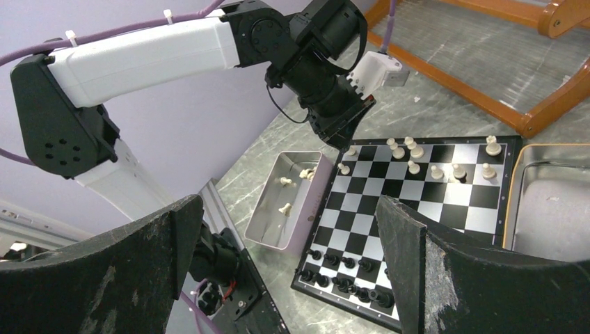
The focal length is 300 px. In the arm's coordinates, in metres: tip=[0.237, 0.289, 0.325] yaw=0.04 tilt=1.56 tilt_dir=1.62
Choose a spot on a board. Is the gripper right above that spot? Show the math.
Board: pixel (463, 203)
Where the gripper would land: (446, 323)
Gap right in the image ≈ 0.064 m
Gap up in the image ≈ 0.133 m
Image right, in the arm's axes = (cos(yaw), sin(yaw)) = (cos(0.04), sin(0.04)) = (0.999, 0.040)
Image up, in the arm's axes = (-sin(yaw), cos(yaw)) = (-0.040, 0.999)
Move = gap right · image right + gap up · image up = 0.064 · (0.999, 0.040) + 0.133 · (-0.040, 0.999) = (0.059, 0.135) m
Goal = tip + move = (0.237, 0.289) + (0.059, 0.135) = (0.296, 0.424) m
Length of the move = √(0.059² + 0.135²) = 0.147 m
Lined up (within 0.02 m)? 0.147 ≥ 0.02, so no
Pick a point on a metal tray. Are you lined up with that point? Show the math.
Metal tray: pixel (547, 215)
Where the gripper would land: (446, 323)
Gap right in the image ≈ 0.142 m
Gap up in the image ≈ 0.095 m
Image right, in the arm's axes = (cos(yaw), sin(yaw)) = (cos(0.04), sin(0.04)) = (0.999, 0.040)
Image up, in the arm's axes = (-sin(yaw), cos(yaw)) = (-0.040, 0.999)
Move = gap right · image right + gap up · image up = 0.142 · (0.999, 0.040) + 0.095 · (-0.040, 0.999) = (0.138, 0.101) m
Goal = tip + move = (0.237, 0.289) + (0.138, 0.101) = (0.375, 0.390) m
Length of the move = √(0.138² + 0.101²) = 0.171 m
Lined up (within 0.02 m)? 0.171 ≥ 0.02, so no
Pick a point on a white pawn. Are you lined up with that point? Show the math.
White pawn: pixel (492, 149)
Where the gripper would land: (446, 323)
Gap right in the image ≈ 0.122 m
Gap up in the image ≈ 0.191 m
Image right, in the arm's axes = (cos(yaw), sin(yaw)) = (cos(0.04), sin(0.04)) = (0.999, 0.040)
Image up, in the arm's axes = (-sin(yaw), cos(yaw)) = (-0.040, 0.999)
Move = gap right · image right + gap up · image up = 0.122 · (0.999, 0.040) + 0.191 · (-0.040, 0.999) = (0.114, 0.196) m
Goal = tip + move = (0.237, 0.289) + (0.114, 0.196) = (0.351, 0.485) m
Length of the move = √(0.114² + 0.196²) = 0.227 m
Lined up (within 0.02 m)? 0.227 ≥ 0.02, so no
